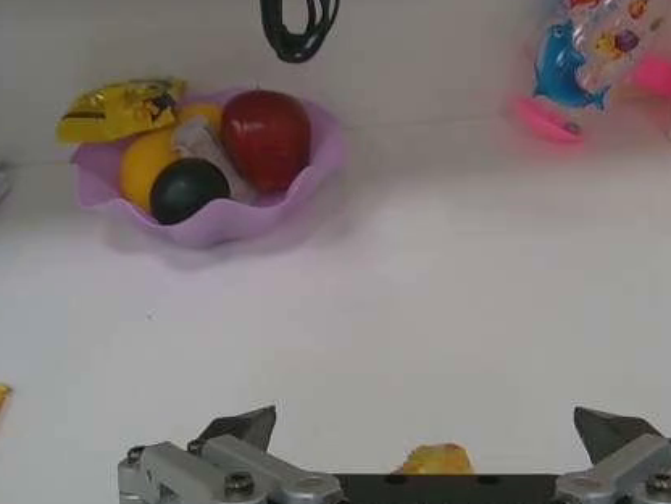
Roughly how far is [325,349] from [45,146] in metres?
0.379

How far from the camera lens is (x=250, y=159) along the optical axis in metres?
0.524

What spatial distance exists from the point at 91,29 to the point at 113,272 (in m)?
0.226

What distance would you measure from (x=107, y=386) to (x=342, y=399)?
0.146 metres

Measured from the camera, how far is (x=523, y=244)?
1.591ft

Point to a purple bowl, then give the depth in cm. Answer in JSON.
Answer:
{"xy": [252, 220], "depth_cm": 46.7}

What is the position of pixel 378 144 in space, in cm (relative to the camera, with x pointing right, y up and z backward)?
(4.3, 10.5, -62.5)

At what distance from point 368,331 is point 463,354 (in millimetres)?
66

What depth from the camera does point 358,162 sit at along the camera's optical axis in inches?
23.52

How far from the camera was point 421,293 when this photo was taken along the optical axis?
0.449 metres

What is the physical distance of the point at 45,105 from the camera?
1.986 ft

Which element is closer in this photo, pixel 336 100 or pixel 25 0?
pixel 25 0

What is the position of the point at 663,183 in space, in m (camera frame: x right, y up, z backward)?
(0.293, 0.062, -0.539)

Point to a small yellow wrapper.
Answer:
(434, 457)

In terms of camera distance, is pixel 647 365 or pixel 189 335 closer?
pixel 647 365

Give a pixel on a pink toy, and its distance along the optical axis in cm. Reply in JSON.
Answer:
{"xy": [604, 25], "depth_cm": 51.5}

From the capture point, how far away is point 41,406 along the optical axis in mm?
391

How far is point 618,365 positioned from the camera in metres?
0.378

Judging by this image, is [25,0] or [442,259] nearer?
[442,259]

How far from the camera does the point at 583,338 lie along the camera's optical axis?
15.71 inches
